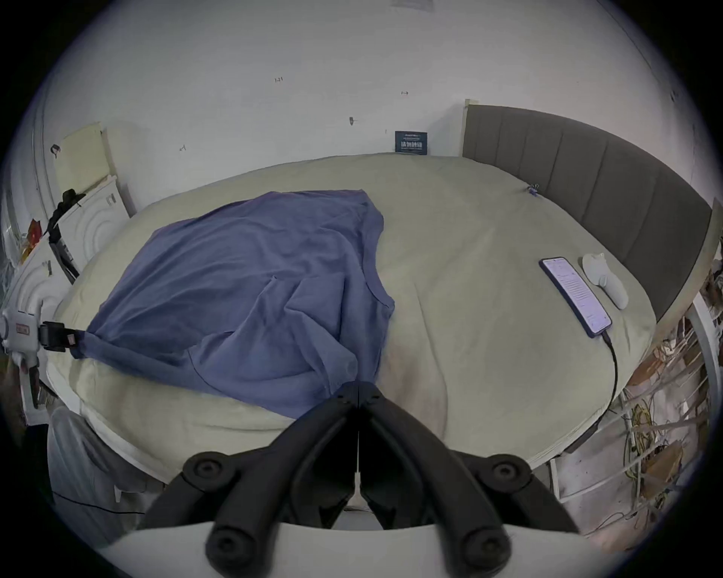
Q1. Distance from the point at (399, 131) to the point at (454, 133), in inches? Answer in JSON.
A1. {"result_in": 12.3}

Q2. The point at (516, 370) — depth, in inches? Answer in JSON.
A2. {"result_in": 6.8}

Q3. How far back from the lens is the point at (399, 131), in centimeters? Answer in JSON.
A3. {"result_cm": 89.2}

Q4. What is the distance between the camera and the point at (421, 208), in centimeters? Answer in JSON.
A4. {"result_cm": 40.2}

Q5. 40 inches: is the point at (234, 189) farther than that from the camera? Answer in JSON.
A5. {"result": false}

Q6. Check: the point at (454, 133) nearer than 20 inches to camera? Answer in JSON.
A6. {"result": false}

